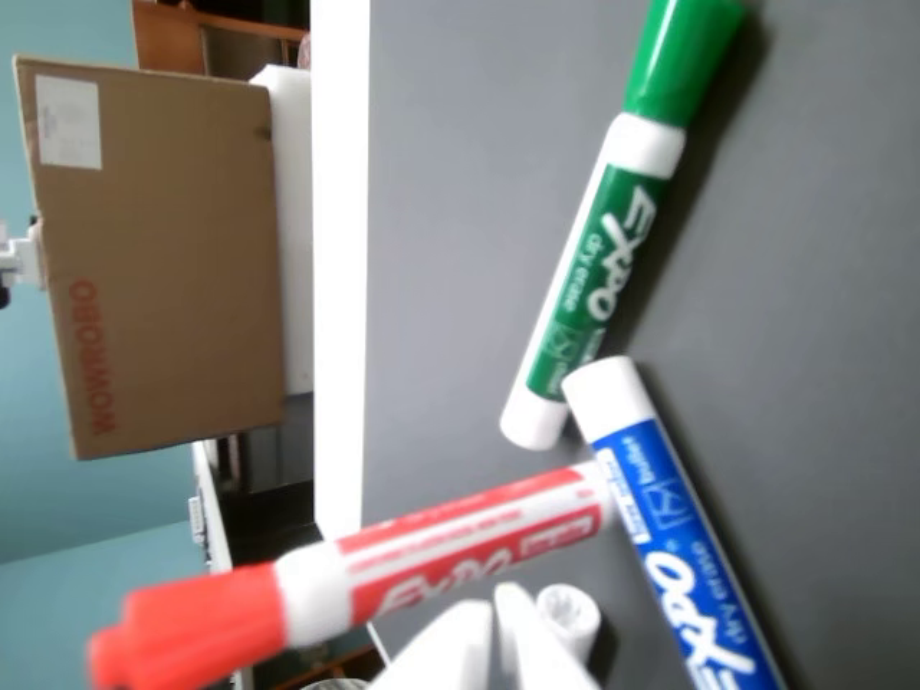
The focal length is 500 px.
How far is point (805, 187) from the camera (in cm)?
8.3
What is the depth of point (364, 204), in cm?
24.7
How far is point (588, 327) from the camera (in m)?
0.12
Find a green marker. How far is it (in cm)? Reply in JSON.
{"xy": [687, 35], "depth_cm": 8.6}
